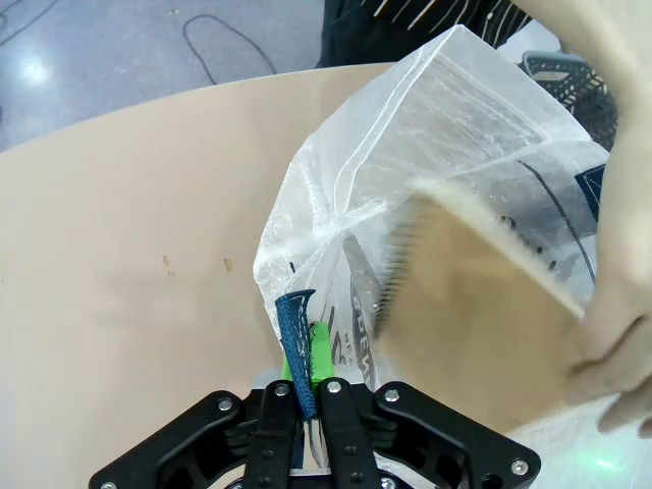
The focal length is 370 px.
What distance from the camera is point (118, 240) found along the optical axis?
0.310 meters

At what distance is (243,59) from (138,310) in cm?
132.9

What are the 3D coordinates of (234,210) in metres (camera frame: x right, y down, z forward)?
(-0.095, -0.051, 0.342)

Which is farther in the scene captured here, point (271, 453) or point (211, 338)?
point (211, 338)

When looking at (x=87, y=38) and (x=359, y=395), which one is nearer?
(x=359, y=395)

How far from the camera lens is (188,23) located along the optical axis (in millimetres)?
1265

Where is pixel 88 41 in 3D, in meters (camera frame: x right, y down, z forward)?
(-1.080, -0.978, 1.152)

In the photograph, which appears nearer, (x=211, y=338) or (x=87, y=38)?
(x=211, y=338)

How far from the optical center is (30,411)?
259 millimetres

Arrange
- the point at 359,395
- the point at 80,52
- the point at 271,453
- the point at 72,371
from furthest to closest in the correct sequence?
the point at 80,52
the point at 72,371
the point at 359,395
the point at 271,453

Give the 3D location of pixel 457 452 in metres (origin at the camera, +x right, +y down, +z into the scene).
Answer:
(0.032, 0.049, 0.083)

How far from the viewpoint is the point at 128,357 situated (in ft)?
0.980

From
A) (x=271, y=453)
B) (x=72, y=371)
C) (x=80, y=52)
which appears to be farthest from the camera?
(x=80, y=52)

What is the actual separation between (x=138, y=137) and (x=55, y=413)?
0.957 ft

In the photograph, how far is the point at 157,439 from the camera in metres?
0.082

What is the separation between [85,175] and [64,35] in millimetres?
1597

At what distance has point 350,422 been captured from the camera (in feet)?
0.306

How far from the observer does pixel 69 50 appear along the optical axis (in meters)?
1.128

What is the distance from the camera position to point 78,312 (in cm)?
29.1

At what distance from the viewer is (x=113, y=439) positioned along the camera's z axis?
0.281m

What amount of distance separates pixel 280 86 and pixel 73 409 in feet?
1.308

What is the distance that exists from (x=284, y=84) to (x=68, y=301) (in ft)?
1.045
